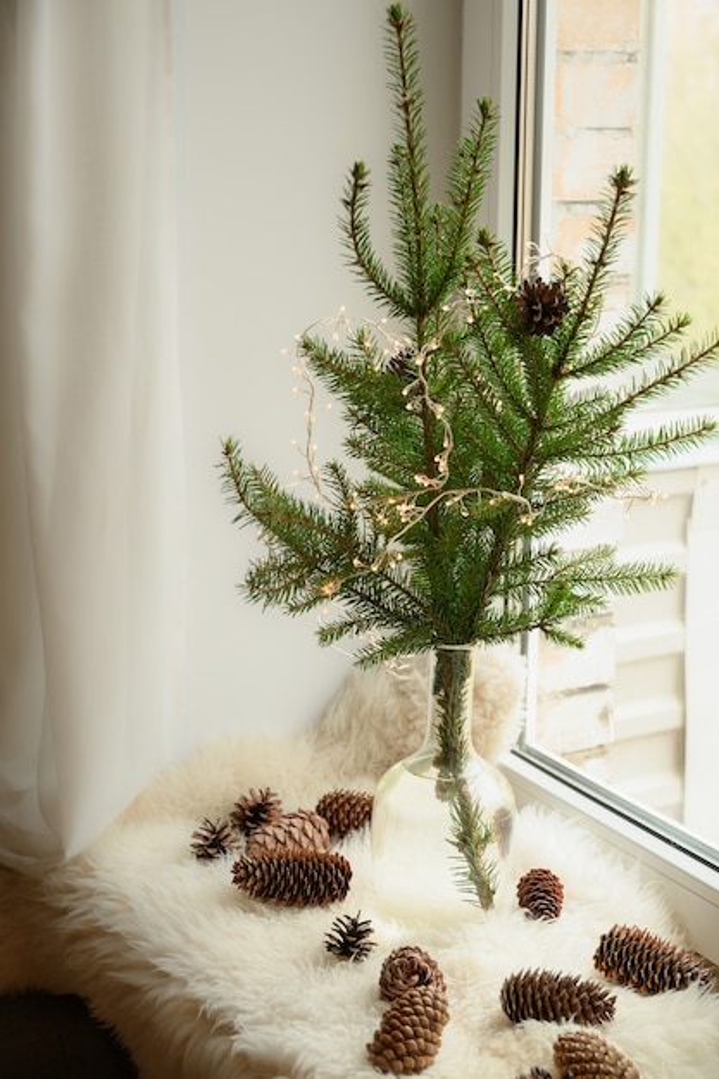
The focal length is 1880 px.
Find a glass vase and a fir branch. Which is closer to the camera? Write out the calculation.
Glass vase: at (440, 810), depth ≈ 161.7 cm
Fir branch: at (599, 259), depth ≈ 144.8 cm
Comparison: 144.8 < 161.7
Answer: fir branch
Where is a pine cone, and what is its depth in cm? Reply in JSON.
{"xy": [295, 878], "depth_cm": 169.1}
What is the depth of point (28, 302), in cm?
170.8
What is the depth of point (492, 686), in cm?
185.0
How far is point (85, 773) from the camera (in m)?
1.750
